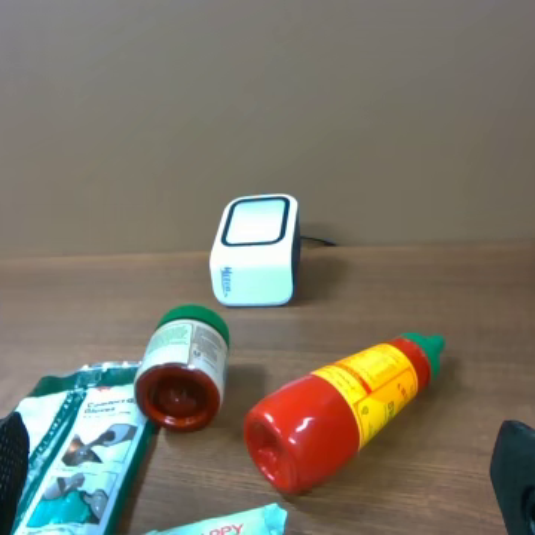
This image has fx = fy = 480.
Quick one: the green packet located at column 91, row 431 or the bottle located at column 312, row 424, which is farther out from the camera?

The green packet.

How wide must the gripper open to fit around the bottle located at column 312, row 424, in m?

0.050 m.

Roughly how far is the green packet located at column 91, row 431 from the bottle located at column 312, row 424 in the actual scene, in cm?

17.8 cm.

